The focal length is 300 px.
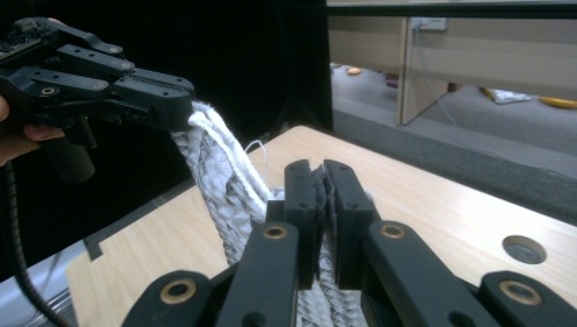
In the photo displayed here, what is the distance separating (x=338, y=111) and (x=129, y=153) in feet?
4.708

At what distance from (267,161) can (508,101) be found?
73.68 inches

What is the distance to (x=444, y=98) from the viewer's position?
6.514 feet

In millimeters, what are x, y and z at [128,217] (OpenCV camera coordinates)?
(-608, 206, 1124)

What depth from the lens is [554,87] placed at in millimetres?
1232

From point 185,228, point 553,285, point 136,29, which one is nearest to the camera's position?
point 553,285

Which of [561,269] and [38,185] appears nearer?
[561,269]

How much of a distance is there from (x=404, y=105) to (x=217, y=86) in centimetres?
108.8

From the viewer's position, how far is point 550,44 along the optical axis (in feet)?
3.834

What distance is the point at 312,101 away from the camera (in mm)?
1613

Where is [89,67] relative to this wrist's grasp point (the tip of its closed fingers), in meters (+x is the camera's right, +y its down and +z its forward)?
(-0.129, -0.065, 0.066)

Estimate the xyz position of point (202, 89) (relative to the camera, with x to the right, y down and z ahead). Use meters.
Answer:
(-0.367, -0.316, 1.264)

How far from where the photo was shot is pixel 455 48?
1.421 meters

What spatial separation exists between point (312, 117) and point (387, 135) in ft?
1.579

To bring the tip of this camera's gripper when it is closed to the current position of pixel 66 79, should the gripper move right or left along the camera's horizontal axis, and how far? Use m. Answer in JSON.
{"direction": "left", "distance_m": 0.131}

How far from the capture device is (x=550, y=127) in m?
1.571

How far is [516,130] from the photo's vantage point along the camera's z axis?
63.05 inches

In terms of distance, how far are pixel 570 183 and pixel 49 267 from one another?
7.214 ft

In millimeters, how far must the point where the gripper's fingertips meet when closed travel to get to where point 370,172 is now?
506

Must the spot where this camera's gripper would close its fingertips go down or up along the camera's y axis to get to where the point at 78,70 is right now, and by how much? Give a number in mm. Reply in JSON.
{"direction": "up", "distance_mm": 64}

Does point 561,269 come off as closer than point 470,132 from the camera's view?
Yes

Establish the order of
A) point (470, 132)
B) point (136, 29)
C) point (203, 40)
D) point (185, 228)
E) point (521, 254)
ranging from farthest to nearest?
point (470, 132)
point (203, 40)
point (136, 29)
point (185, 228)
point (521, 254)

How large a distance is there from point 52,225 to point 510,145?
2.020 m

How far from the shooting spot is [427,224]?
0.470 metres

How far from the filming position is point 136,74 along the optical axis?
6.82 inches

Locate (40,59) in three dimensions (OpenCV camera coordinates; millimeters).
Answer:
(-145, -61, 172)
